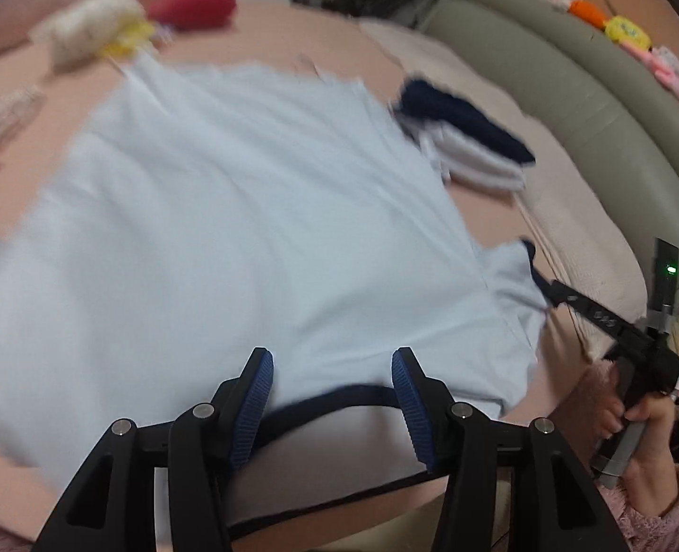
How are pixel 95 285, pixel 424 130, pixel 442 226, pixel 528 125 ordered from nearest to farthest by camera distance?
pixel 95 285, pixel 442 226, pixel 424 130, pixel 528 125

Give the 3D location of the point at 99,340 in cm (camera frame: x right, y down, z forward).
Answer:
(-12.0, 3.2, 10.9)

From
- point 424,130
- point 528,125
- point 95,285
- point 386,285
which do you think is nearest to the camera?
point 95,285

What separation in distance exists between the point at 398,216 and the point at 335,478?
0.189m

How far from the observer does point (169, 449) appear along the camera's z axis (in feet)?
0.182

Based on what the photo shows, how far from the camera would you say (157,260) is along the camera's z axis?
143 mm

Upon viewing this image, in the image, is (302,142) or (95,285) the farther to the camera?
(302,142)

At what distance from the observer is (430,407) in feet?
0.266

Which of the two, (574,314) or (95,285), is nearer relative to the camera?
(95,285)

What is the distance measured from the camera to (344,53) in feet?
1.658

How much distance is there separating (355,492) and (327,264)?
5.26 inches

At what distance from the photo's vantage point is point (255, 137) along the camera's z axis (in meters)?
0.232

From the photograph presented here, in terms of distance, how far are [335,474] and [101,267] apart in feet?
0.552

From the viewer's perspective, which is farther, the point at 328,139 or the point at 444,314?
the point at 328,139

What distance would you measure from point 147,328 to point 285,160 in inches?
6.63

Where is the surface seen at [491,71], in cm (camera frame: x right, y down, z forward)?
(59.5, -79.1, 82.0)

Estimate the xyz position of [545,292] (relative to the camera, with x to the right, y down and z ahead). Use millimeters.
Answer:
(216, 16, 252)

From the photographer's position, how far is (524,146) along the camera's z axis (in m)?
0.344

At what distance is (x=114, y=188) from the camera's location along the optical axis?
15.3 centimetres

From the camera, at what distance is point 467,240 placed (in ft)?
0.825

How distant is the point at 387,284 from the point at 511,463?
0.135 metres

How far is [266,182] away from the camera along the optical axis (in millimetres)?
207

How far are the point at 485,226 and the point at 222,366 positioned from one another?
335 millimetres
